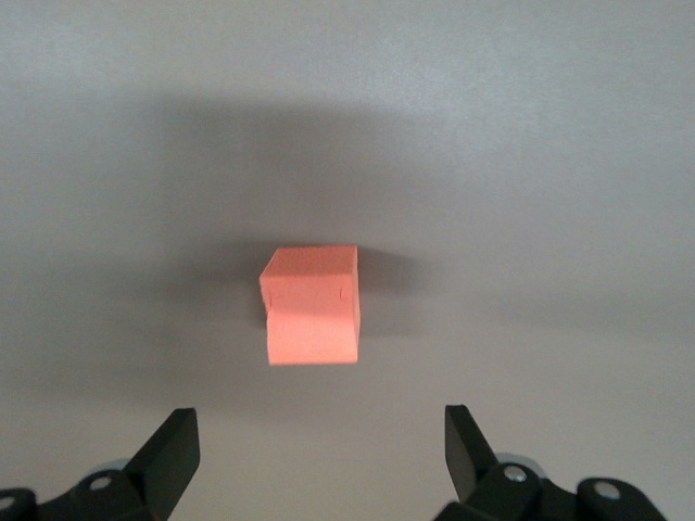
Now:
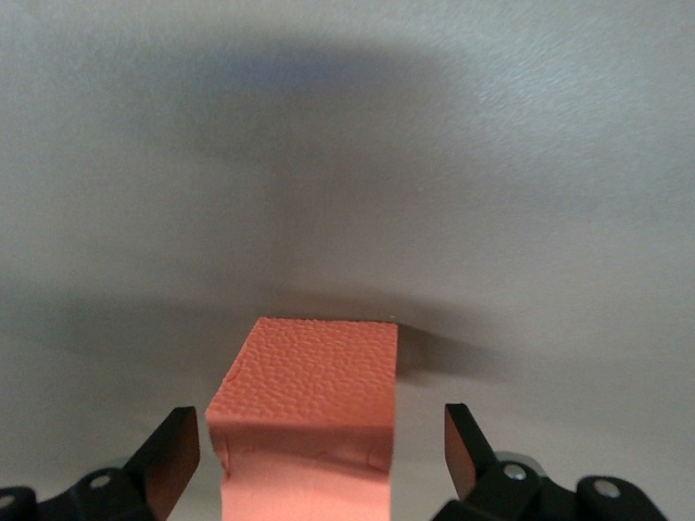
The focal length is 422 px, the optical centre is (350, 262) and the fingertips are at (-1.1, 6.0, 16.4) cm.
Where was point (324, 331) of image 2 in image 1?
[315, 250]
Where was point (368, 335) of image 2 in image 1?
[340, 250]
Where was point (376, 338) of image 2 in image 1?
[344, 250]
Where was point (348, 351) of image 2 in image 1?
[328, 255]
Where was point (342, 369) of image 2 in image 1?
[326, 261]
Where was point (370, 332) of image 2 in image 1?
[341, 248]
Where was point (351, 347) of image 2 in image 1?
[330, 254]
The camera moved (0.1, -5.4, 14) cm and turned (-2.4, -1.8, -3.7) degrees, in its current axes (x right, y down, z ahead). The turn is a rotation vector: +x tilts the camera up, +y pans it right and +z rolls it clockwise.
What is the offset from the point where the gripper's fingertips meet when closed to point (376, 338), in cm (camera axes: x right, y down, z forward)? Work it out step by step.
In image 1: (344, 250)
Lens distortion: small
With the camera's turn undone = (344, 250) rotated by (2.4, 1.8, 3.7) degrees = (359, 232)
Shift in y = 232 - 338 = -106 px
Pixels from centre = 232 - 262 = -30 px
Depth = (focal length * move down - pixels from centre * move ahead) / shift = (422 * (-5.4) - (-30) * 14) / (-106) = (-2278.8 - (-420)) / (-106) = -1858.8 / (-106) = 17.5 cm
Right of the camera = (x - centre x) * depth / focal length = (376 - 350) * 17.5 / 422 = 1.1 cm
Down from the camera = (y - centre y) * depth / focal length = (338 - 262) * 17.5 / 422 = 3.2 cm
From the fingertips = (right, down, depth) - fingertips = (1.1, 3.2, 17.5) - (-1.1, 6.0, 16.4) = (2.2, -2.8, 1.1) cm
Would closing now pinch that exact spot? no
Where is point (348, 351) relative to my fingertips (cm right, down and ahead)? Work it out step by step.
In image 1: (328, 255)
Lens distortion: small
With the camera's turn undone = (328, 255) rotated by (2.4, 1.8, 3.7) degrees = (342, 236)
Shift in y = 236 - 351 = -115 px
Pixels from centre = 236 - 262 = -26 px
Depth = (focal length * move down - pixels from centre * move ahead) / shift = (422 * (-5.4) - (-26) * 14) / (-115) = (-2278.8 - (-364)) / (-115) = -1914.8 / (-115) = 16.7 cm
Right of the camera = (x - centre x) * depth / focal length = (348 - 350) * 16.7 / 422 = -0.1 cm
Down from the camera = (y - centre y) * depth / focal length = (351 - 262) * 16.7 / 422 = 3.5 cm
From the fingertips = (right, down, depth) - fingertips = (-0.1, 3.5, 16.7) - (-1.1, 6.0, 16.4) = (1.0, -2.5, 0.3) cm
Would closing now pinch that exact spot? no
